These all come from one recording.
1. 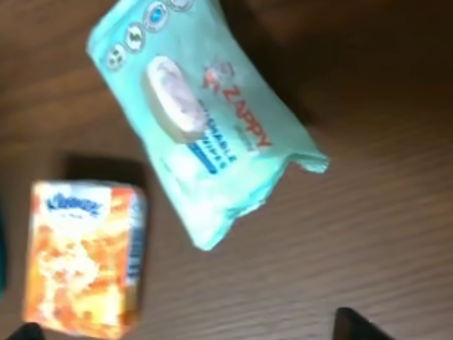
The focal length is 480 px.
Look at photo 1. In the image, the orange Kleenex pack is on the left.
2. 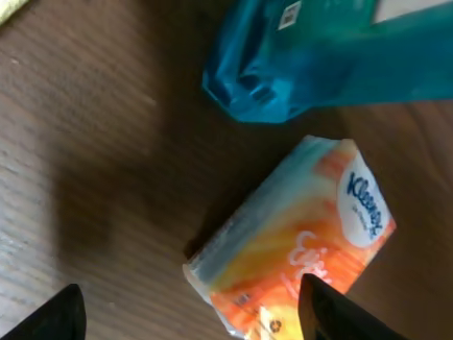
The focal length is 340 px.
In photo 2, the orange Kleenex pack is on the right.
